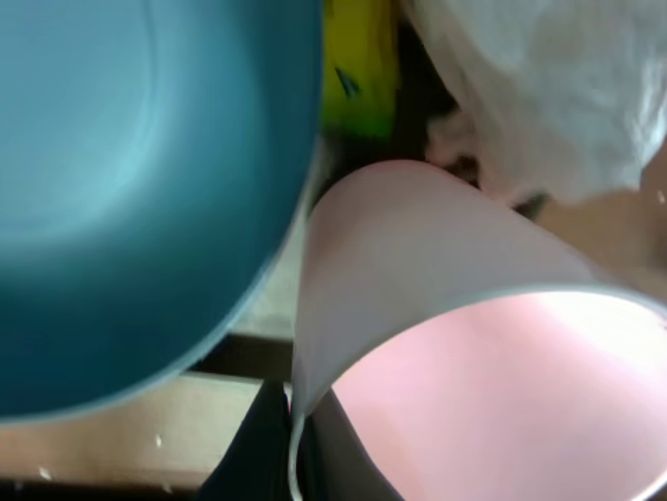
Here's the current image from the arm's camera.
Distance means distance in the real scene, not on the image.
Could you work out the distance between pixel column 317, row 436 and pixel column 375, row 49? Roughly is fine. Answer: About 10 cm.
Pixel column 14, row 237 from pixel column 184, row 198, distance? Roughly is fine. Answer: About 7 cm.
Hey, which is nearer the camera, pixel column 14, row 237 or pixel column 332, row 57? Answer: Pixel column 332, row 57.
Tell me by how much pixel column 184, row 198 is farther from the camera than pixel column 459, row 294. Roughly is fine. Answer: About 6 cm.
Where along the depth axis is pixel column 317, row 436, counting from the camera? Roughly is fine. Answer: About 7 cm.
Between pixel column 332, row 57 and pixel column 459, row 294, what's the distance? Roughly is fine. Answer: About 8 cm.
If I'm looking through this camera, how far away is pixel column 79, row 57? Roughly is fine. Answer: About 12 cm.
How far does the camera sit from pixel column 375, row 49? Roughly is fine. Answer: About 12 cm.
